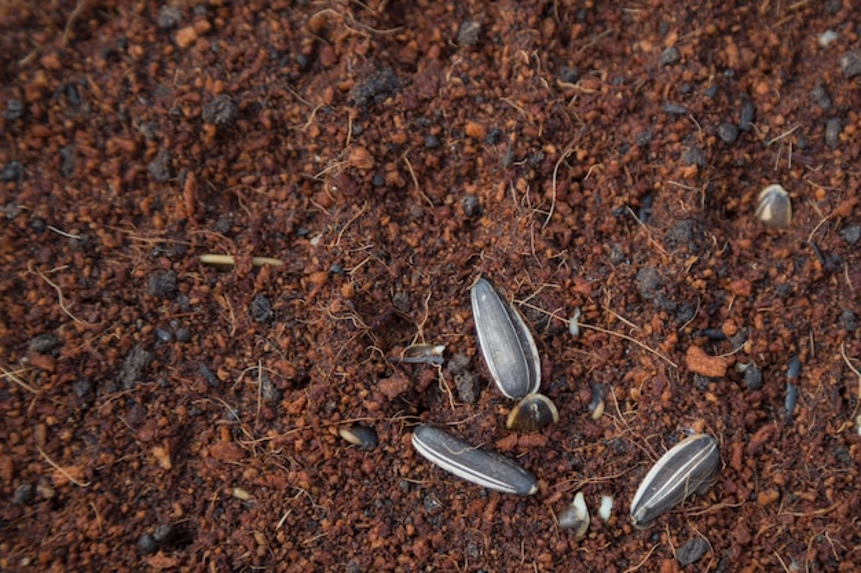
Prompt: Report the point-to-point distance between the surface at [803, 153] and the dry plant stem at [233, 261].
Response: Around 3 in.

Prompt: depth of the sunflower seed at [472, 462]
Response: Around 4 in.

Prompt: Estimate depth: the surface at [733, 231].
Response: Around 5 in.

